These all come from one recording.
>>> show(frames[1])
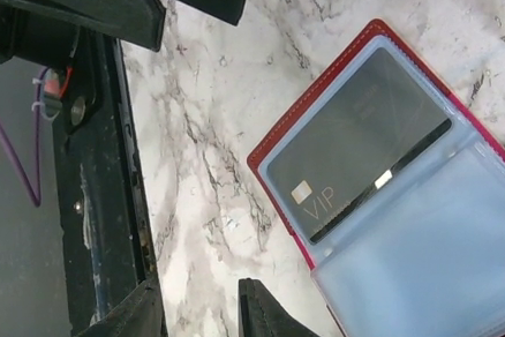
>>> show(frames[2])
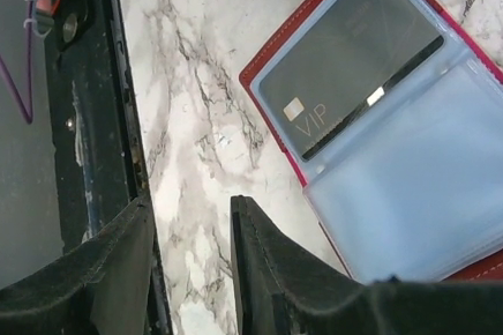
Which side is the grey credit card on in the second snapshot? right
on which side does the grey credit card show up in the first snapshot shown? right
